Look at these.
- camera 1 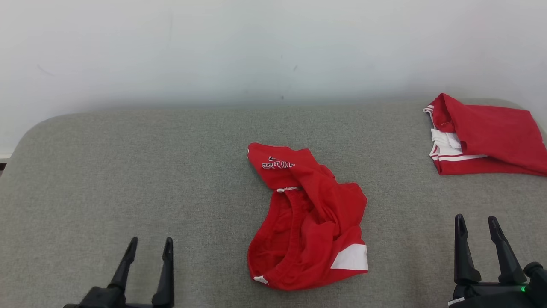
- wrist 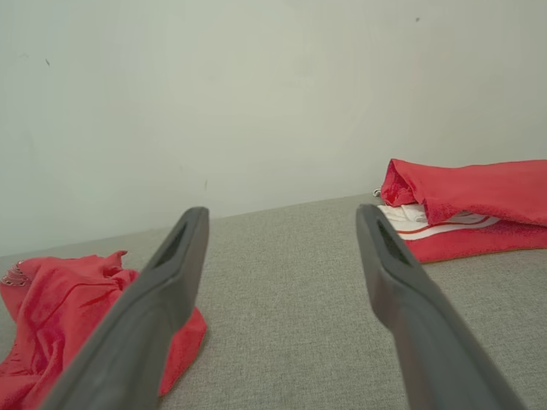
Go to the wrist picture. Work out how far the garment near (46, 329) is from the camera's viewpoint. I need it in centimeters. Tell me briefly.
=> Around 23.2cm.
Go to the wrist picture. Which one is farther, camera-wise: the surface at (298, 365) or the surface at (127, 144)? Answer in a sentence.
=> That's the surface at (127, 144).
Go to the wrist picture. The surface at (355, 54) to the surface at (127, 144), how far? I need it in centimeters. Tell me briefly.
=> Roughly 39.9cm in a straight line.
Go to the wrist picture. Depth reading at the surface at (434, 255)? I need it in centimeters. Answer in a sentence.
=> It's roughly 31.3cm from the lens.
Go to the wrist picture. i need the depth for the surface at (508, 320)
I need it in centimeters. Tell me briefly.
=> Around 24.7cm.
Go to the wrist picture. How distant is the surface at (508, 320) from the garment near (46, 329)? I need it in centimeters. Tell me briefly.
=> roughly 30.5cm
